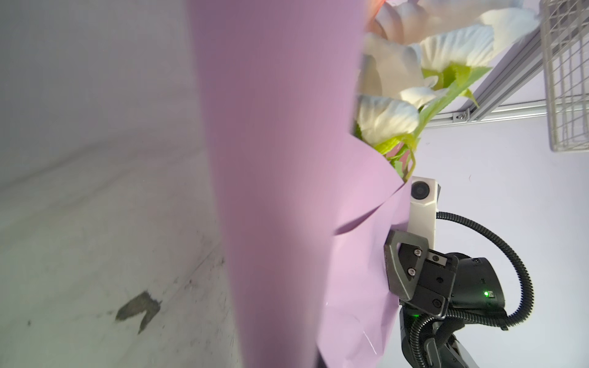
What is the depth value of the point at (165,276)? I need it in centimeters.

It's roughly 17.7 centimeters from the lens.

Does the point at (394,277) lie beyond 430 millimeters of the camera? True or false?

False.

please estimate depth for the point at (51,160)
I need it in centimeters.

Depth: 12.0 centimeters.

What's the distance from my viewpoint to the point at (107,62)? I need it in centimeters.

Depth: 14.5 centimeters.

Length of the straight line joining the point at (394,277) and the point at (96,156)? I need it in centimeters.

About 26.5 centimeters apart.

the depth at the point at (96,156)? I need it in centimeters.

I'd say 13.8 centimeters.

